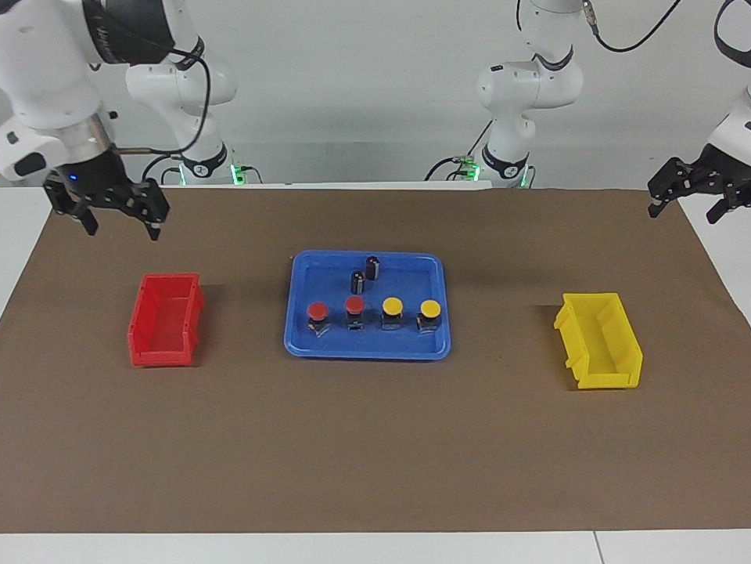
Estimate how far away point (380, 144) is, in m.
1.913
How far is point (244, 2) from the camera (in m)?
1.454
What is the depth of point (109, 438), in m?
0.866
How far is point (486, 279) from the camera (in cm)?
108.6
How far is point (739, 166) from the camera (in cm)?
62.7
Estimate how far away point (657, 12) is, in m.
1.528
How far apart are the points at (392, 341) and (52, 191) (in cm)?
64.4
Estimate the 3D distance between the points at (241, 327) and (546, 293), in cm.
66.6
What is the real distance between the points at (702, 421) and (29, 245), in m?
1.467
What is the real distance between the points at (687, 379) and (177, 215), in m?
1.172
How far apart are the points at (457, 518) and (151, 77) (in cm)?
109.2
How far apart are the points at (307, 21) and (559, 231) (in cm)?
100.1
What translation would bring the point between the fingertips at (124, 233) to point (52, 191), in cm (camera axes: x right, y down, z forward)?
-5.6, -4.6, -7.8
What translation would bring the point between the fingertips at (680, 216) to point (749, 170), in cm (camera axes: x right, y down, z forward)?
0.1, -4.3, -13.0
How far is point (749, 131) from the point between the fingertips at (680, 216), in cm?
20.9
